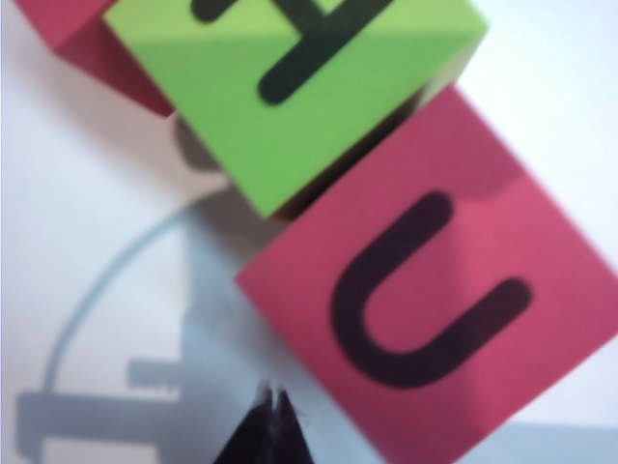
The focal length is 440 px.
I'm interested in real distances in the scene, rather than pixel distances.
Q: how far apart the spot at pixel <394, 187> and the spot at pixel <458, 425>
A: 4.2 centimetres.
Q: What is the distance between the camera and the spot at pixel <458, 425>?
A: 7.4 centimetres.
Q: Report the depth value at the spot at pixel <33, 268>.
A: 13.7 centimetres.
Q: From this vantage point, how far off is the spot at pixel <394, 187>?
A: 7.6 centimetres.
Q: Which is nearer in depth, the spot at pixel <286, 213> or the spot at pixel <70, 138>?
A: The spot at pixel <286, 213>.
